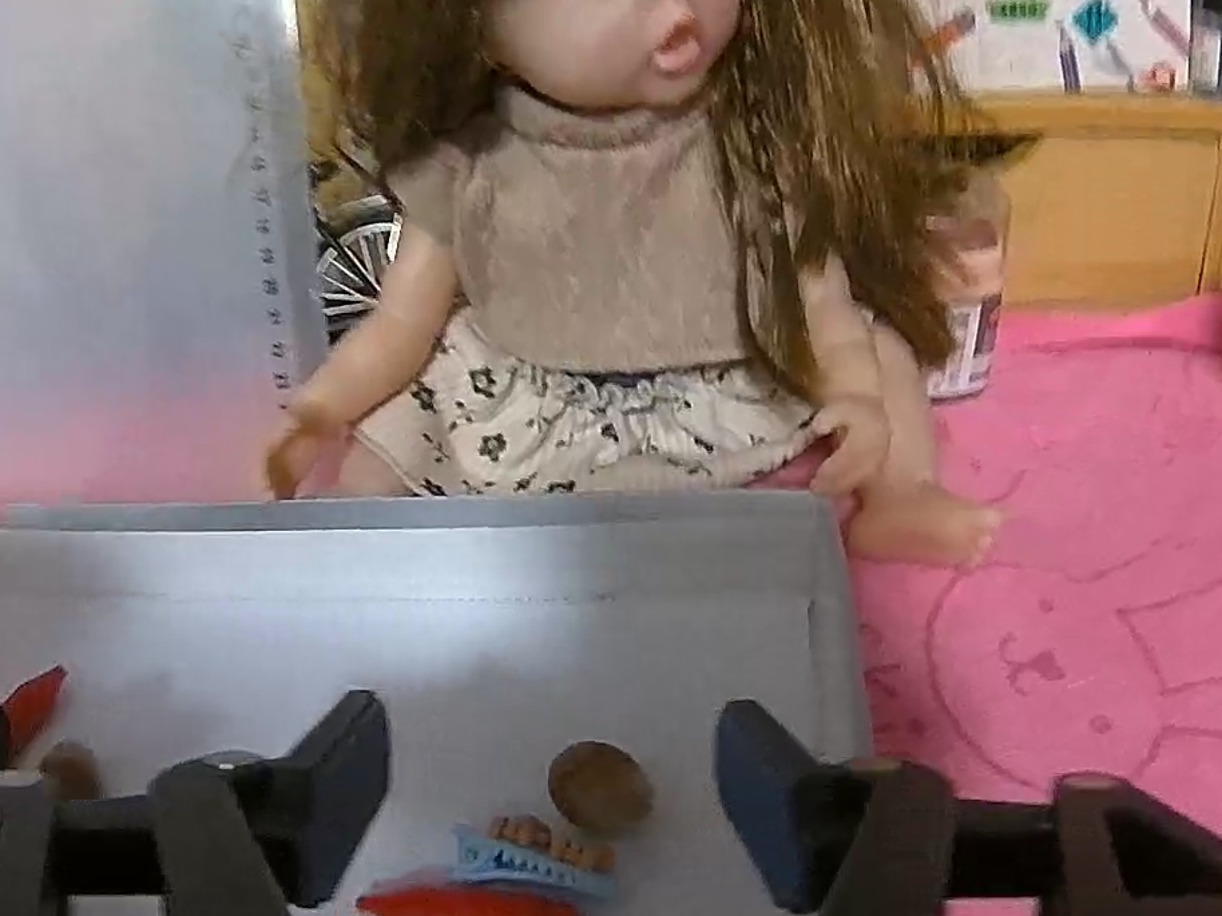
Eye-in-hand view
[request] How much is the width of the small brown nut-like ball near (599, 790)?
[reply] Roughly 0.022 meters
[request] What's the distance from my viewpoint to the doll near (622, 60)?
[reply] Roughly 0.231 meters
